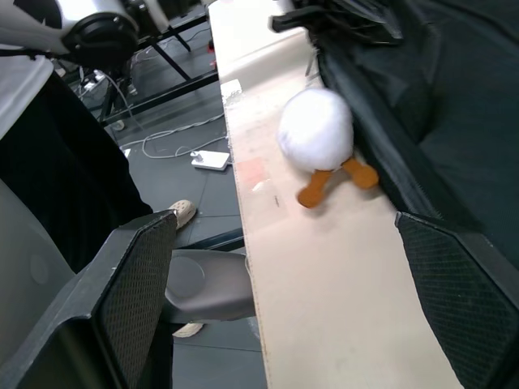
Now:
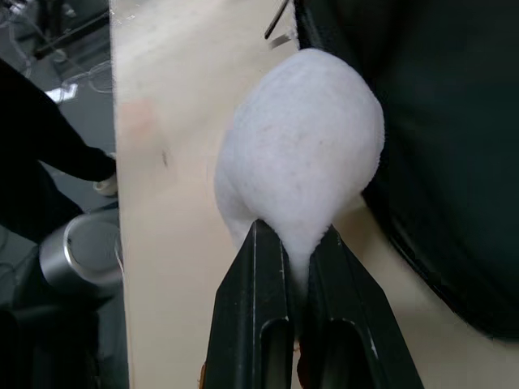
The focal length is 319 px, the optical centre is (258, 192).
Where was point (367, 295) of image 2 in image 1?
on the gripper
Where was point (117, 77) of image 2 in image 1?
[233, 144]
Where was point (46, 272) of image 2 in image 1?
hidden
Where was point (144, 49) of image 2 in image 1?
[252, 126]
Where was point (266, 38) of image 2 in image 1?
hidden
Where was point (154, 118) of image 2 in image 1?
[265, 173]
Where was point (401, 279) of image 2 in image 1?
hidden
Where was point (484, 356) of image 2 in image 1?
out of view
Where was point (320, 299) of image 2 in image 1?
on the gripper
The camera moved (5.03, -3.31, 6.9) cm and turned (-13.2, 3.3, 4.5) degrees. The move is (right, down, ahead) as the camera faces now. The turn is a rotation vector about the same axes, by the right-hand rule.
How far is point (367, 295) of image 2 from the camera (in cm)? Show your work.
Match in image 1: it moves with the camera, so can't triangulate
Estimated depth ≈ 6.3 cm
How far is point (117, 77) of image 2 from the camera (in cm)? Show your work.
Match in image 1: (233, 144)
Lens distortion: small
Corrected for the turn = (233, 144) rotated by (13.2, -3.3, -4.5) degrees = (205, 67)
Shift in x = 205 - 117 = 88 px
Pixels from centre = 205 - 258 = -53 px
Depth = (focal length · move right - pixels from centre · move ahead) / shift = (319 · 5.03 - (-53) · 6.9) / 88 = (1604.57 - (-365.7)) / 88 = 1970.27 / 88 = 22.4 cm
